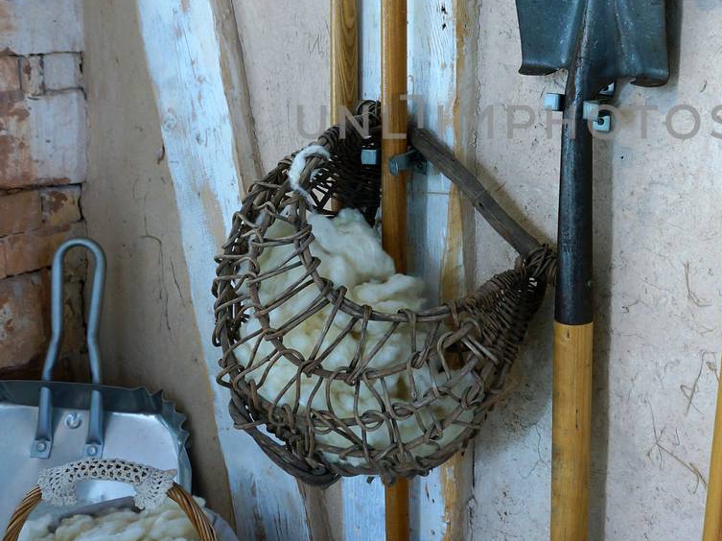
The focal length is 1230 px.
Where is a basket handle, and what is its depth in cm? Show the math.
Pixel: (104, 474)
Opposite edges: (10, 520), (203, 511)
Size in the image = sqrt((203 - 10)^2 + (520 - 511)^2) = 193 px
Actual size: about 18.9 cm
Distance = focal length * actual size / size in the image = 1230 * 18.9 / 193 = 120.5 cm
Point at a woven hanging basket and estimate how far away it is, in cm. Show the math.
Pixel: (360, 342)
Opposite edges: (301, 152), (411, 474)
Size in the image = sqrt((411 - 301)^2 + (474 - 152)^2) = 340 px
Actual size: about 26.5 cm
Distance = focal length * actual size / size in the image = 1230 * 26.5 / 340 = 95.9 cm
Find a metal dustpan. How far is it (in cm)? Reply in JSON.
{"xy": [31, 440], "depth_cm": 140.9}
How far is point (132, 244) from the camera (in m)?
1.46
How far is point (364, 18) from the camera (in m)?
1.13
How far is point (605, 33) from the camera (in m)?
0.94
